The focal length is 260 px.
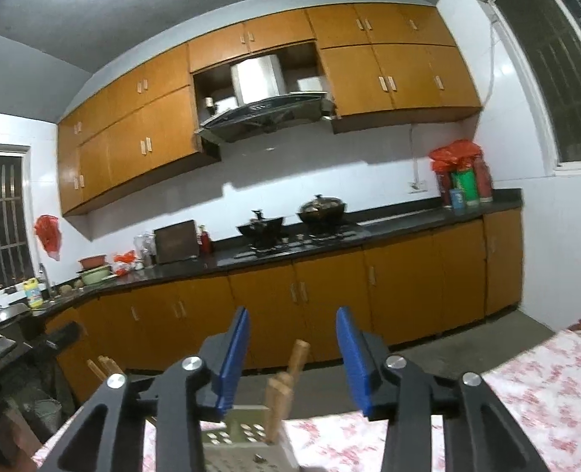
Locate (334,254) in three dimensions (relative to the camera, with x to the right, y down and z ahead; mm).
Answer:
(236, 96, 1389)

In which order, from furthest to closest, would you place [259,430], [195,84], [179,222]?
[179,222] → [195,84] → [259,430]

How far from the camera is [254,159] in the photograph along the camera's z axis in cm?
195.1

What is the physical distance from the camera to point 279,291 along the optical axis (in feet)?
4.712

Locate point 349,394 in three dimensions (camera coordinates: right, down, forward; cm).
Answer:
(31.8, 84.4, 119.3)

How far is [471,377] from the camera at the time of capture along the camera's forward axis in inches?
2.61

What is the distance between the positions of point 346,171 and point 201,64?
1.363m

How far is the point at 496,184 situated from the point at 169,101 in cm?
247.7

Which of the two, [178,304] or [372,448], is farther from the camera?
[178,304]

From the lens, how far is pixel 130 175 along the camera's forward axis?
166.6 cm

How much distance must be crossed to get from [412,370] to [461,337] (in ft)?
5.792

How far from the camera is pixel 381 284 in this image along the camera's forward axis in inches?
54.37

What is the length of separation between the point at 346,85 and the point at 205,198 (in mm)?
1355

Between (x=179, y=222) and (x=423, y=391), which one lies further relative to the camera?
(x=179, y=222)

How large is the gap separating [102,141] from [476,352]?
10.133 ft

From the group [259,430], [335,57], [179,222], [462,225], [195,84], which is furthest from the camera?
[179,222]

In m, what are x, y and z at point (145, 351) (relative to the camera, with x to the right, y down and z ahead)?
(-1.085, 0.841, 1.587)

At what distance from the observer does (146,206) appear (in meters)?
2.084

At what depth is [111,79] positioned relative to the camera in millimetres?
1639

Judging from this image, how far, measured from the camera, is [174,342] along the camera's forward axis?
1545mm

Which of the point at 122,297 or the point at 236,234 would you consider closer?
the point at 122,297

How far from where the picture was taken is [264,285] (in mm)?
1439

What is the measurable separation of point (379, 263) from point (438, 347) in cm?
69.7
